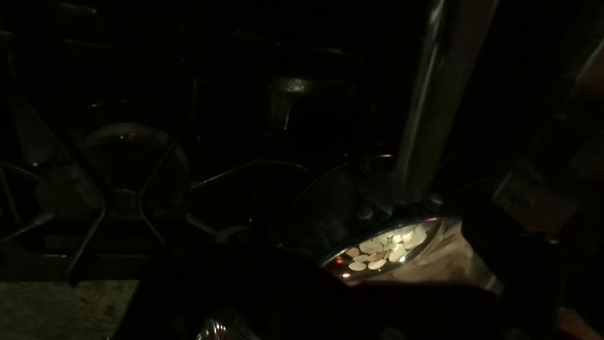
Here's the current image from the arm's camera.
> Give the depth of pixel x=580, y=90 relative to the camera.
~0.354 m.
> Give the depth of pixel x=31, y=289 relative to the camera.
~0.385 m.
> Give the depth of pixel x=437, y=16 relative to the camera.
~0.141 m.
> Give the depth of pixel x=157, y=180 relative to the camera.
~0.299 m.
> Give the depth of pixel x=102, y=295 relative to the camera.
~0.426 m.
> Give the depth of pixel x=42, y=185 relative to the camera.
~0.292 m.
